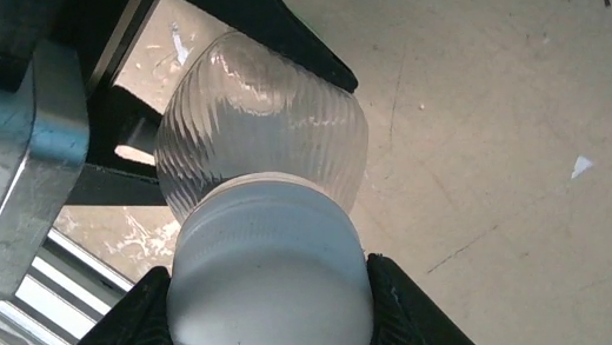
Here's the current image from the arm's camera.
Query: In a camera coordinate system whose z axis points into the scene, would the bottle near x=260, y=147 sit at a higher z than the white cap near x=271, y=296?
Result: Yes
Query: With pixel rows counted downward from the top edge, which has the smaller row number, the bottle near x=260, y=147 or the white cap near x=271, y=296?
Result: The bottle
